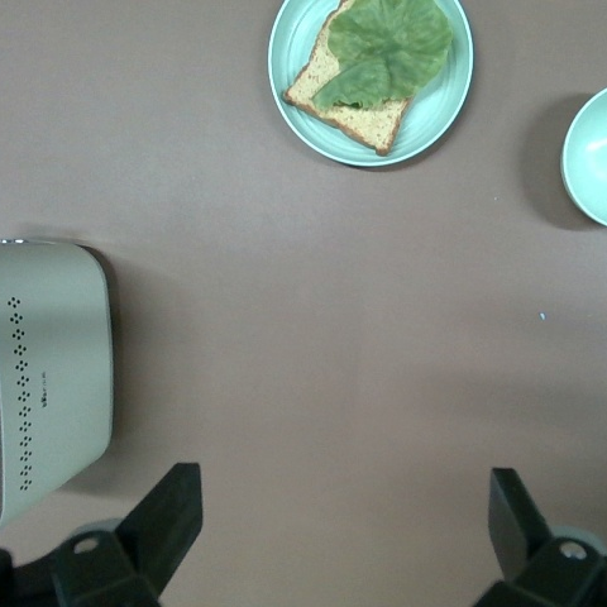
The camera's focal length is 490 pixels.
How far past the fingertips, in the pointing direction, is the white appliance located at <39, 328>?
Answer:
10.3in.
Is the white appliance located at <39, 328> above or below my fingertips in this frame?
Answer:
The white appliance located at <39, 328> appears above the fingertips in the frame.
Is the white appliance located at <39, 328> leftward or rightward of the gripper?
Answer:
That's left.
